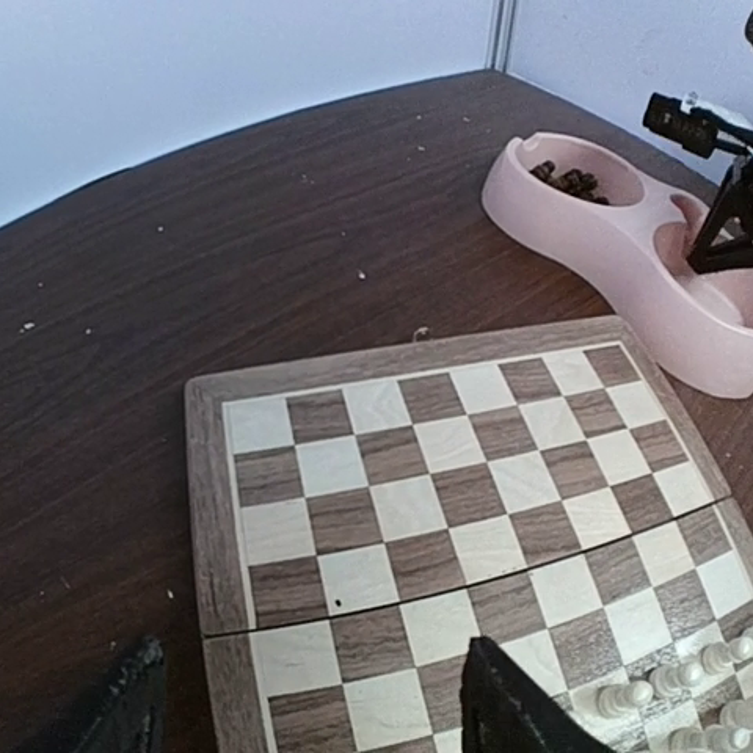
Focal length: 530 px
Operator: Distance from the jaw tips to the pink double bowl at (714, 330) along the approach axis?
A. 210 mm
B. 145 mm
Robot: A. 210 mm
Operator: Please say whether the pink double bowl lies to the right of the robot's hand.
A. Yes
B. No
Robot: A. Yes
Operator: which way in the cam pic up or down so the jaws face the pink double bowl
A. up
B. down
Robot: A. up
